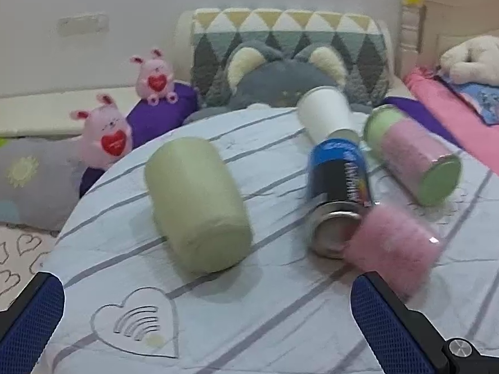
the pale green cylinder @ (198,204) longest visible dimension = 12.0 centimetres
spatial distance the white paper cup @ (323,110) to the pale green cylinder @ (198,204) = 23.3 centimetres
camera proximity the white paper cup @ (323,110) vs the patterned cushion @ (292,31) = the white paper cup
the pale green cylinder @ (198,204) z distance from camera = 26.0 centimetres
3D dist the patterned cushion @ (292,31) to the pink cup @ (392,245) = 97.2 centimetres
depth reading for the pink cup @ (392,245) = 22.7 centimetres
the pale green cylinder @ (198,204) width = 7.3 centimetres
